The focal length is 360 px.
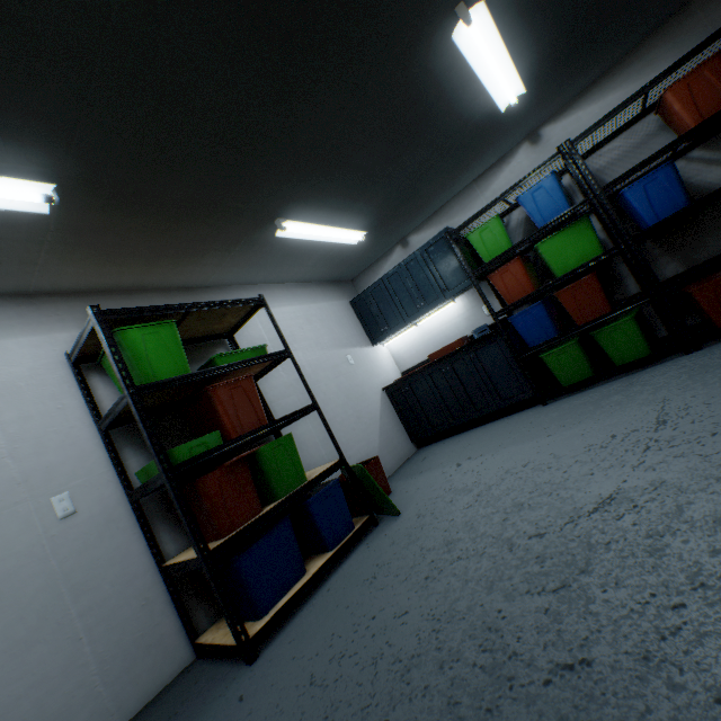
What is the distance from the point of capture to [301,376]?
280cm

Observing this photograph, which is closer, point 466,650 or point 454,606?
point 466,650

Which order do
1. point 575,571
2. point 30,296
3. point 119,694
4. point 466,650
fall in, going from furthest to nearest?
point 30,296 > point 119,694 > point 575,571 > point 466,650

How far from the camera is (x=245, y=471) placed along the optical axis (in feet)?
7.18

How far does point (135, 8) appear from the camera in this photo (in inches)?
50.1

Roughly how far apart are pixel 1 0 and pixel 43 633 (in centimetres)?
254

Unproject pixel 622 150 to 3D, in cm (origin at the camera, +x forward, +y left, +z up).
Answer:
(329, -239, 192)

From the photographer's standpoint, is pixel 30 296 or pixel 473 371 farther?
pixel 473 371

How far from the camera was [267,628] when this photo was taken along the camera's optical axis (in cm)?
186

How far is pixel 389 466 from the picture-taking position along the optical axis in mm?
4035

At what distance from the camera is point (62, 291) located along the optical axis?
2.45 metres

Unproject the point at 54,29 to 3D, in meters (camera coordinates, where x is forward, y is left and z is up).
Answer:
(1.22, 1.04, 1.12)

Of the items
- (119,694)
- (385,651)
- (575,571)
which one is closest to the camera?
(575,571)

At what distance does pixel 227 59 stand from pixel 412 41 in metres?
1.03

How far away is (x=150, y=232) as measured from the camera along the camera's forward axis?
2.34 m

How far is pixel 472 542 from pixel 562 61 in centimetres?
352

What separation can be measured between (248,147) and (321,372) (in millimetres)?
2309

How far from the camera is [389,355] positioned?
16.6 feet

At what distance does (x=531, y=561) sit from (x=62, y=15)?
8.46 ft

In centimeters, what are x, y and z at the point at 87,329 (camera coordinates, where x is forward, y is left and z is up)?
(202, 153, 17)

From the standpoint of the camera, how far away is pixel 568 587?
1218 mm

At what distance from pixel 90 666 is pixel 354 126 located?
3.37 metres
